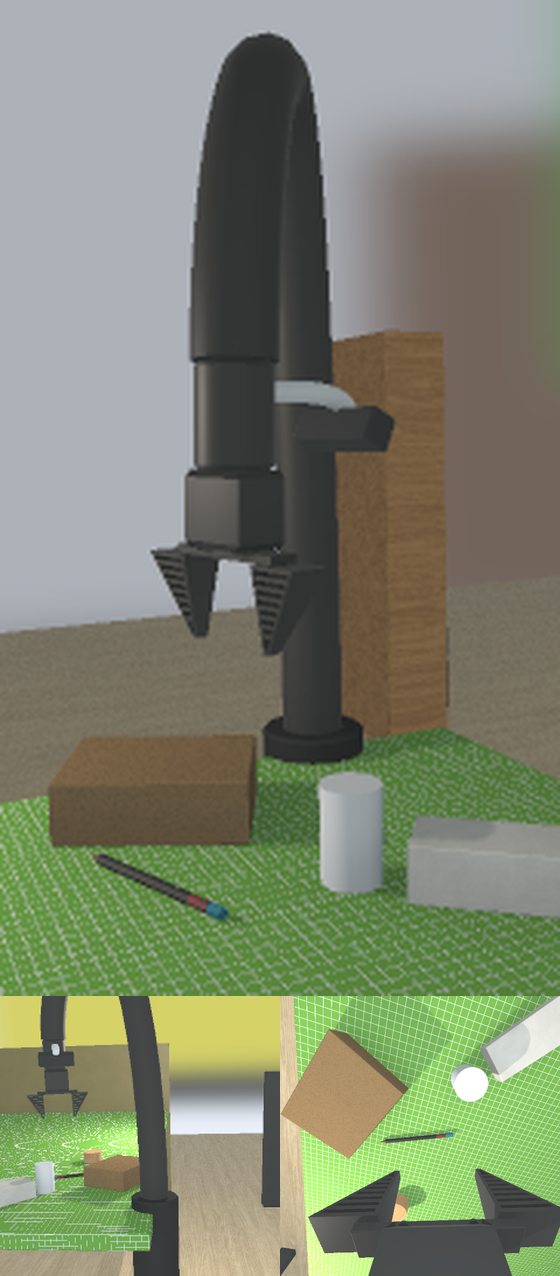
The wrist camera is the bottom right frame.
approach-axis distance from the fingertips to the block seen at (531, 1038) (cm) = 11.2
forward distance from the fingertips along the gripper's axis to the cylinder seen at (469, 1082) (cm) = 8.8
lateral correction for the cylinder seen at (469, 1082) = right
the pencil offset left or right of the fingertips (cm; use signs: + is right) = -3.1
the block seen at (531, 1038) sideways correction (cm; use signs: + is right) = +11.2
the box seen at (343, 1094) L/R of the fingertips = left
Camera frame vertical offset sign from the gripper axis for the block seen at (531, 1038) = up
